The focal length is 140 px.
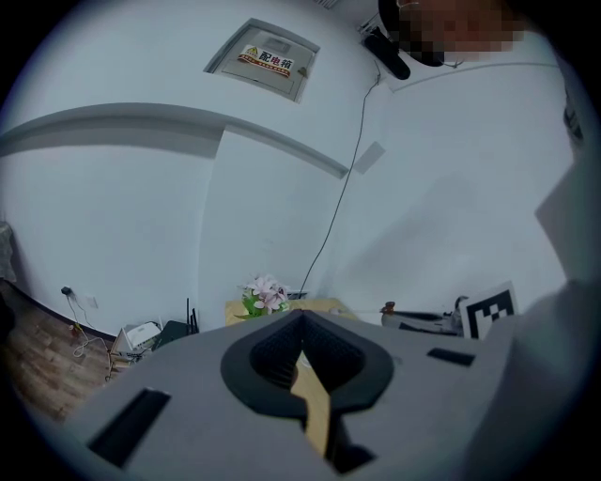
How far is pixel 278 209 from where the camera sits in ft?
2.17

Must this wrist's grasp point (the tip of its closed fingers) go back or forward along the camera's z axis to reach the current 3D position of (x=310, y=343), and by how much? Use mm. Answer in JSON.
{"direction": "back", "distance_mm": 19}

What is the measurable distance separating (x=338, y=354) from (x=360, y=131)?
0.99 meters

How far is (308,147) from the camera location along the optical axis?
0.60 metres

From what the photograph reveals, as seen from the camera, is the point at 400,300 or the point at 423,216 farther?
the point at 400,300

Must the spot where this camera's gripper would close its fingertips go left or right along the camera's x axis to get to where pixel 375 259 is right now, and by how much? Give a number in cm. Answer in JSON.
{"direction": "right", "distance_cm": 36.6}

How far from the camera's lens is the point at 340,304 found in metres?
0.76

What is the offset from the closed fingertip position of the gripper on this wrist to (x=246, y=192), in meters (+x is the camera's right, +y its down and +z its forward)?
(-0.242, -0.262, 0.466)

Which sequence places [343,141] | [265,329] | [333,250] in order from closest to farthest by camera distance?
[265,329] < [343,141] < [333,250]

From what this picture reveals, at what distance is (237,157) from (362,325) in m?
0.67

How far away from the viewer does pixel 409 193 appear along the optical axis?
0.53 meters

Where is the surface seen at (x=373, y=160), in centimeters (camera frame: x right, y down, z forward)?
(40.6, -44.7, 68.0)

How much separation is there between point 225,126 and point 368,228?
0.83 metres

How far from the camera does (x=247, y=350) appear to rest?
0.177 feet

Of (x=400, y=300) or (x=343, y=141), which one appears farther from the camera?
(x=343, y=141)

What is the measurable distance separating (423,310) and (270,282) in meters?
0.60

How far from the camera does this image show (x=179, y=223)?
0.55 meters

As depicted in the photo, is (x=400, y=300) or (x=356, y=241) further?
(x=356, y=241)

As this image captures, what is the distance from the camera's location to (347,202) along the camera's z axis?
79.9 centimetres

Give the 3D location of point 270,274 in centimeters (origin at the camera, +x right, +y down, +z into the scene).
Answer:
(-15.8, 18.6, 73.7)

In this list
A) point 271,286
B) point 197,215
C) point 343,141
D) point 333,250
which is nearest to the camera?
point 271,286

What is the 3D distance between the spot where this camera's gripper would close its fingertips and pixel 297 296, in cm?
80.6

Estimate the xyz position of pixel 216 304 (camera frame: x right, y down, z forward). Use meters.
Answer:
(-0.439, 0.339, 0.639)

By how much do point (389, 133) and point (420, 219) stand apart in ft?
1.72

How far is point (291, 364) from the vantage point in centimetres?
8.4

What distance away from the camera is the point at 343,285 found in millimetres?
809

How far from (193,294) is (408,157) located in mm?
1322
